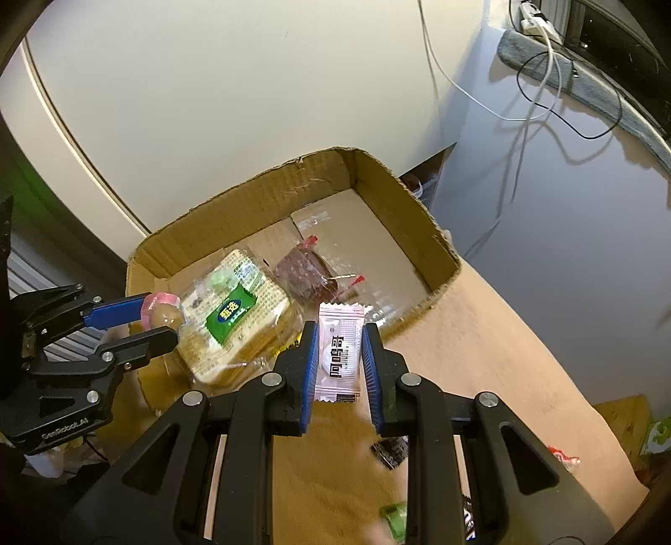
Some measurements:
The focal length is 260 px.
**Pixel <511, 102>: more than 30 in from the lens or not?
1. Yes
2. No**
2

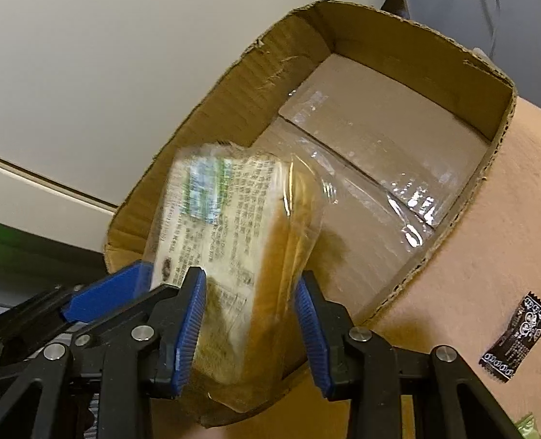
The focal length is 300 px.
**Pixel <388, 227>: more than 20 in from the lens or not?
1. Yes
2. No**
2

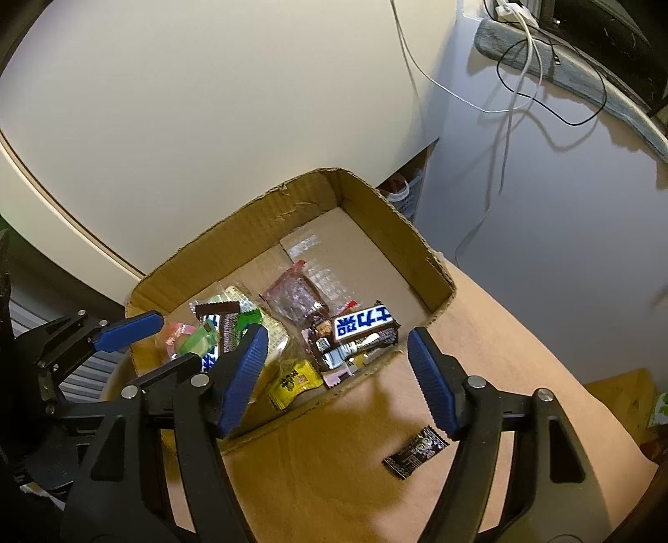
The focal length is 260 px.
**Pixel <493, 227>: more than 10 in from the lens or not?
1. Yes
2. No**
1

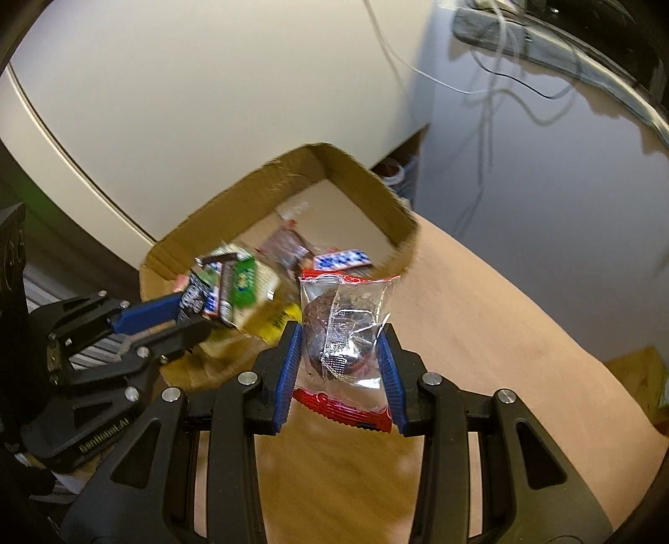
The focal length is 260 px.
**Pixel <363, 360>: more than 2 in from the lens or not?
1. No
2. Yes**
2

